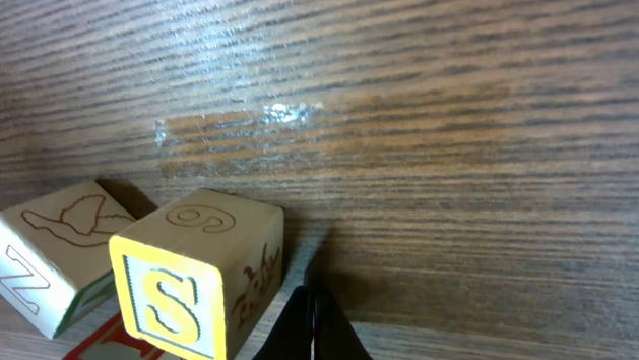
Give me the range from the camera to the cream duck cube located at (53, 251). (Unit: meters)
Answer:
I'd say 0.085 m.
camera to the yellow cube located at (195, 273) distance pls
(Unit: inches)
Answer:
2.7 in from the camera.
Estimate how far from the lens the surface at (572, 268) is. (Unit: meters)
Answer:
Looks like 0.072 m.
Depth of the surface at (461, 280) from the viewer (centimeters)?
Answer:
It's 8.0 cm away.
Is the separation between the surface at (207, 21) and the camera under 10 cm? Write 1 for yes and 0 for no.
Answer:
1
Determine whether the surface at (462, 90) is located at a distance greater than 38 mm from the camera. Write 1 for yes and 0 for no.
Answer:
1
